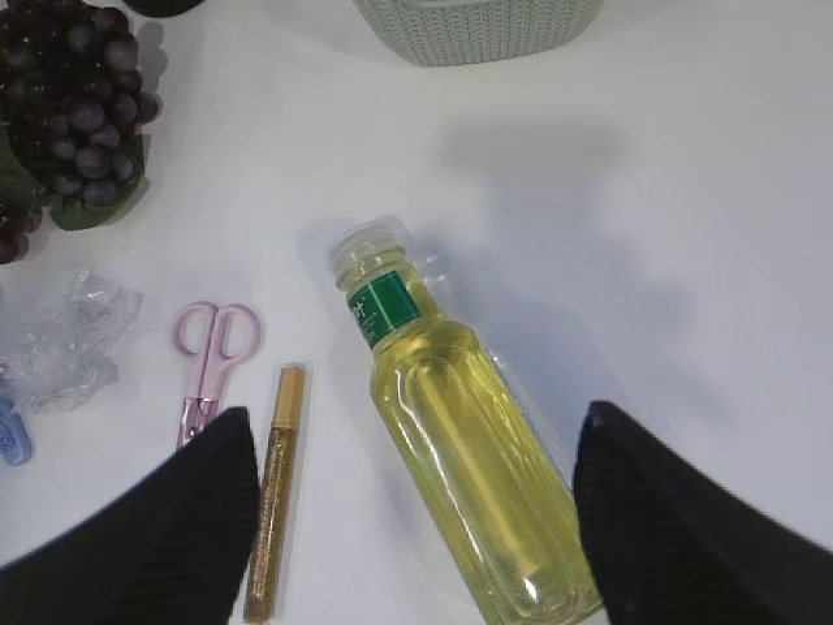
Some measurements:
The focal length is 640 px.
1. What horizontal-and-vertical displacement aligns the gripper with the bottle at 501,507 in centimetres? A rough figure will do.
Just 4 centimeters right and 13 centimeters down.
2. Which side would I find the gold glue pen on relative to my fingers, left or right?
Left, judging by the image.
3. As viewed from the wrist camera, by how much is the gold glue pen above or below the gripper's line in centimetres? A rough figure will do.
Offset is 19 centimeters down.
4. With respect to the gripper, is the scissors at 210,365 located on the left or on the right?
Left for the scissors at 210,365.
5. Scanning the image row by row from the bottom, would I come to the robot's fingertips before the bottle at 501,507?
No.
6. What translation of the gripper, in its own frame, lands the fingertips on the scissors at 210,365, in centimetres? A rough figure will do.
Move the gripper 11 centimeters left, 12 centimeters down and 21 centimeters forward.
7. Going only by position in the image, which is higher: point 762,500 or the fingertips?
The fingertips are higher in the image.
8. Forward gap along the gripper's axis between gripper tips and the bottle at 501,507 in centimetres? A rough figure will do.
About 11 centimeters along the axis.
